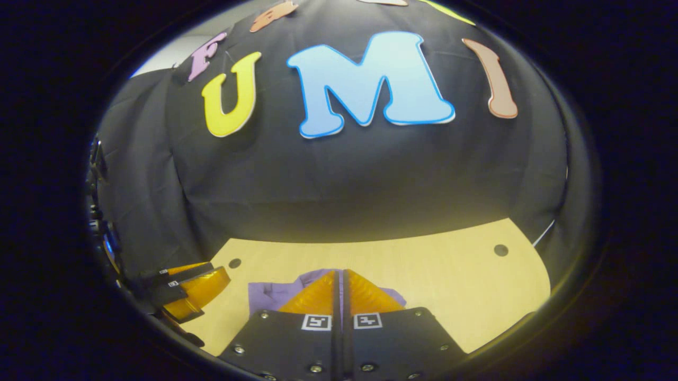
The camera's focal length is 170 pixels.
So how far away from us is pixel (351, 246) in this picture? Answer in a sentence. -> Relative to the camera, pixel (351, 246) sits at a depth of 51 centimetres.
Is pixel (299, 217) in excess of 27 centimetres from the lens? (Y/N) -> Y.
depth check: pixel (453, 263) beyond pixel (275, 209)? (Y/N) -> N.
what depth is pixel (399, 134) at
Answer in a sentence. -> Looking through the camera, pixel (399, 134) is about 36 centimetres away.
